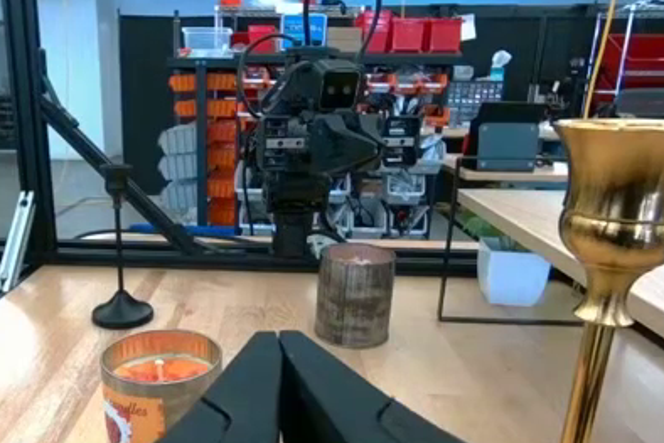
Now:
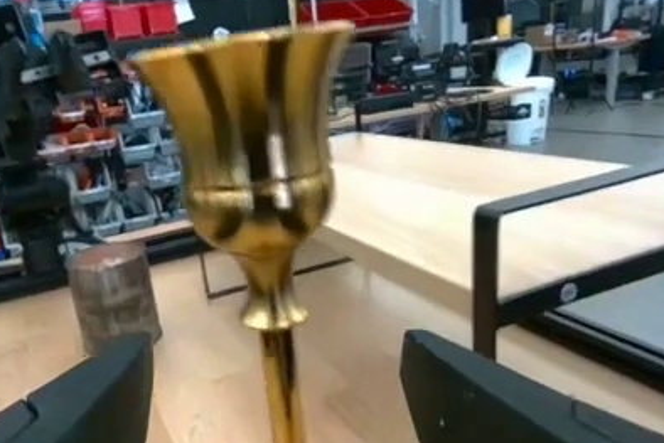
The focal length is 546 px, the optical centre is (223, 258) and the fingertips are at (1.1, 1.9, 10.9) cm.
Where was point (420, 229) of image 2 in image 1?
out of view
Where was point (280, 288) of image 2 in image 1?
[618, 296]
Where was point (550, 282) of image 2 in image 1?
out of view
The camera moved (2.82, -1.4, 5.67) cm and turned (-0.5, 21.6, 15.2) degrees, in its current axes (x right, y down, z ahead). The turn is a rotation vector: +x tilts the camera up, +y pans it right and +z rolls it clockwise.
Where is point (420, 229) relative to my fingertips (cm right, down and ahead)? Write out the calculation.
In image 1: out of view, so can't triangulate
Depth by eye ≈ 27.2 cm
Right of the camera = (x − centre x) × depth / focal length = (420 − 223) × 27.2 / 546 = 9.8 cm
Down from the camera = (y − centre y) × depth / focal length = (229 − 258) × 27.2 / 546 = -1.4 cm
Offset = (right, down, depth) − fingertips = (9.8, -1.4, 27.2) − (1.1, 1.9, 10.9) = (8.7, -3.3, 16.3) cm
Between the fingers? no
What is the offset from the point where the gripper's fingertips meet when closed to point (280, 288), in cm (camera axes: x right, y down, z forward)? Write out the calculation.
In image 1: (618, 296)
Lens distortion: too large to triangulate
Depth by eye ≈ 9.0 cm
Right of the camera = (x − centre x) × depth / focal length = (280 − 223) × 9.0 / 546 = 0.9 cm
Down from the camera = (y − centre y) × depth / focal length = (288 − 258) × 9.0 / 546 = 0.5 cm
Offset = (right, down, depth) − fingertips = (0.9, 0.5, 9.0) − (1.1, 1.9, 10.9) = (-0.2, -1.4, -1.9) cm
Between the fingers? no
